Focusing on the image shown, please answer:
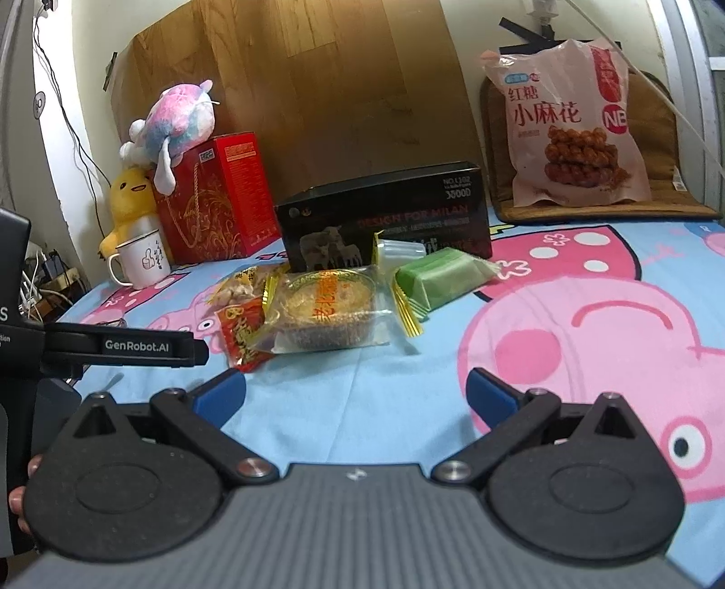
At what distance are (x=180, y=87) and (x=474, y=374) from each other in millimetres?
624

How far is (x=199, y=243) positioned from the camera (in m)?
0.55

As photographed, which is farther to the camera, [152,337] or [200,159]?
[200,159]

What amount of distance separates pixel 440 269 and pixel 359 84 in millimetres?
373

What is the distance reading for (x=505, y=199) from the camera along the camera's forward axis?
46.6 cm

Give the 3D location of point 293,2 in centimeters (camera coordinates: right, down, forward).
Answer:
(-10.1, -48.7, 41.1)

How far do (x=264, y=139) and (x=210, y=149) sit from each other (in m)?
0.13

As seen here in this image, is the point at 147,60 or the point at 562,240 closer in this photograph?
the point at 562,240

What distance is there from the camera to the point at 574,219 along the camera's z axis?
0.33 metres

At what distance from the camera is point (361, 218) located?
0.30m

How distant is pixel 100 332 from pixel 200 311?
0.20m

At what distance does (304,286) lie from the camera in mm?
247

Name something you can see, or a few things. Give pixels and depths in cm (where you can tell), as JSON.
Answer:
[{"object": "large pink snack bag", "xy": [571, 127], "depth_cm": 33.1}, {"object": "open black box", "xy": [385, 218], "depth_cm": 30.1}, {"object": "green pack", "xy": [440, 277], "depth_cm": 24.3}, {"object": "red pack", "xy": [240, 331]}, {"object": "clear mooncake pack", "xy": [326, 313]}]

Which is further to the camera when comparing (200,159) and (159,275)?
(159,275)

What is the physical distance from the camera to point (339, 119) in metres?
0.50

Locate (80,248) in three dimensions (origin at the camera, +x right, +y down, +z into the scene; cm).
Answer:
(-70.7, -10.9, 66.1)

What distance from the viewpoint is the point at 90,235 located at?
690 millimetres

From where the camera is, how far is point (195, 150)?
0.46m
